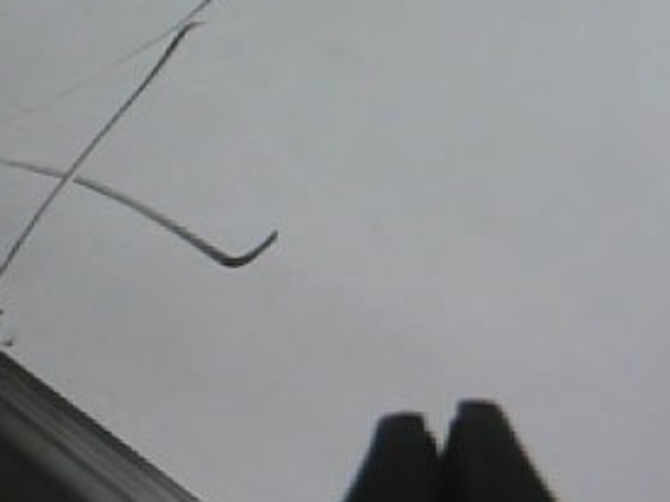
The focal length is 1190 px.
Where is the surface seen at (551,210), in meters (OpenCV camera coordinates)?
(0.061, -0.011, 0.331)

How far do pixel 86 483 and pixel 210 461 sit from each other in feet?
0.114

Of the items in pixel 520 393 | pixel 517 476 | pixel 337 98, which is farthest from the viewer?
pixel 337 98

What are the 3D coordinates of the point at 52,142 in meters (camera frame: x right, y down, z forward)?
(-0.091, -0.035, 0.396)

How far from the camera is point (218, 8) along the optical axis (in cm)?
39.4

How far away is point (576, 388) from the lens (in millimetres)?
313

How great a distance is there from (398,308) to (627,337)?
65mm

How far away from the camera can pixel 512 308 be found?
0.326 meters

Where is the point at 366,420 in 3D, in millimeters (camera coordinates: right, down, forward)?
(9, 46, 330)

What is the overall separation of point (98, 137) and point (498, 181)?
0.439 ft

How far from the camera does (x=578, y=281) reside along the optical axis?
322mm

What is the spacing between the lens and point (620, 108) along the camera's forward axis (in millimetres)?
333

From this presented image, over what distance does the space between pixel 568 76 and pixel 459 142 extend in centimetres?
3.8

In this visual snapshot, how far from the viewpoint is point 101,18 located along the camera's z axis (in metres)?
0.408

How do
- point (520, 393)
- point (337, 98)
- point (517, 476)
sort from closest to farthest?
point (517, 476), point (520, 393), point (337, 98)

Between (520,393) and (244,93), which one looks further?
(244,93)

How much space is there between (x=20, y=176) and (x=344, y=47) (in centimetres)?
11.3

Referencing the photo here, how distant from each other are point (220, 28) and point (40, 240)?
8.8 centimetres

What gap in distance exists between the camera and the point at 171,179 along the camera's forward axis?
377 millimetres

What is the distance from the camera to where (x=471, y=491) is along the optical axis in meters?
0.095

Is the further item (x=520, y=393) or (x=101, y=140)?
(x=101, y=140)

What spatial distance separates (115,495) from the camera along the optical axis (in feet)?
1.122
